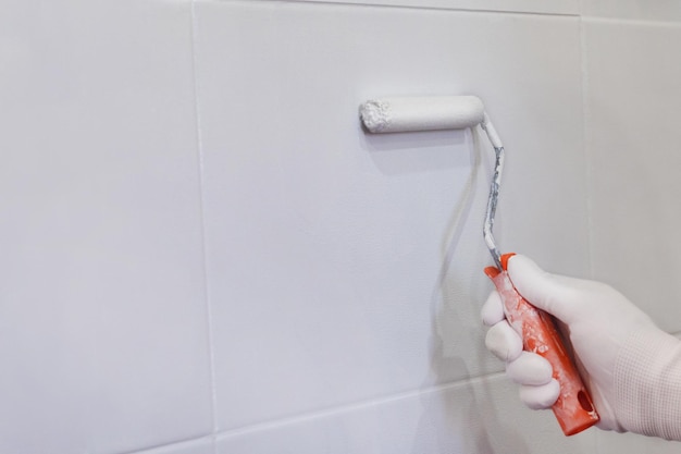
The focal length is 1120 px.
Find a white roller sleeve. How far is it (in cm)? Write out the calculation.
Pixel: (421, 113)
Endpoints: (360, 115), (484, 110)
Size in the image = √((484 − 360)² + (115 − 110)²) = 124 px
Real size ≈ 9.3 cm
Distance from the camera = focal length × real size ÷ size in the image = 1120 × 9.3 ÷ 124 = 84.0 cm
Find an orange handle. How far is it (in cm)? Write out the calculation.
Pixel: (551, 350)
Endpoints: (494, 267), (587, 428)
Size in the image = √((587 − 494)² + (428 − 267)²) = 186 px
Real size ≈ 13.4 cm
Distance from the camera = focal length × real size ÷ size in the image = 1120 × 13.4 ÷ 186 = 80.7 cm
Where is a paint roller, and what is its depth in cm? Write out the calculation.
Pixel: (514, 302)
Endpoints: (419, 99), (589, 426)
Size in the image = √((589 − 419)² + (426 − 99)²) = 369 px
Real size ≈ 27.1 cm
Distance from the camera = focal length × real size ÷ size in the image = 1120 × 27.1 ÷ 369 = 82.3 cm
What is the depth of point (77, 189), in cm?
73.9
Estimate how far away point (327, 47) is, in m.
0.826
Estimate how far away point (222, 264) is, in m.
0.786
